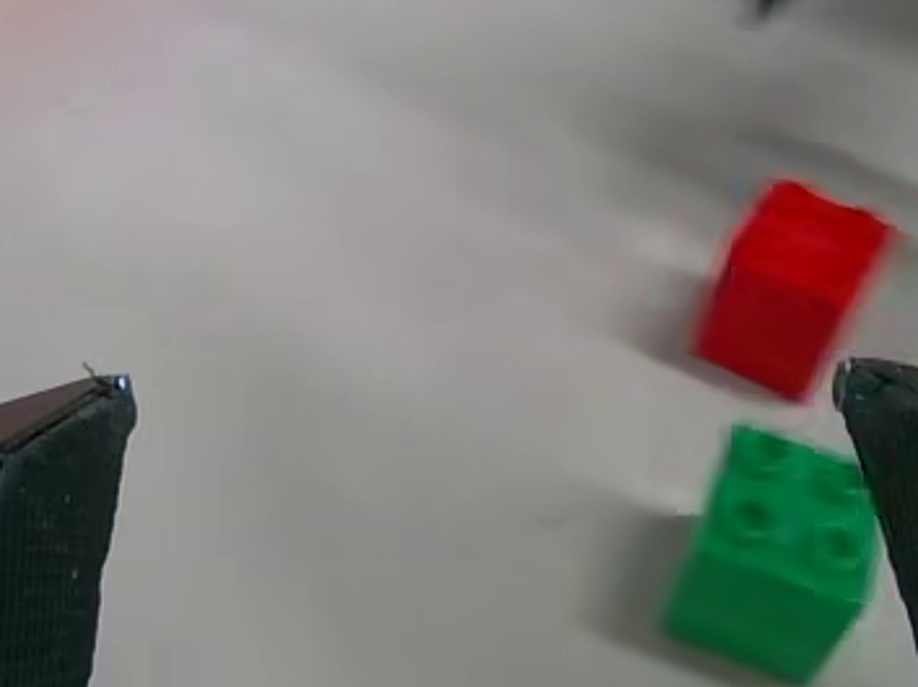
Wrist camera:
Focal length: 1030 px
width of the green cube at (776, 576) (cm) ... 3
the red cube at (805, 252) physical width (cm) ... 3
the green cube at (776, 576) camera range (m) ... 0.17
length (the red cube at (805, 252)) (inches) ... 2
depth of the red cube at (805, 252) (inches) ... 9
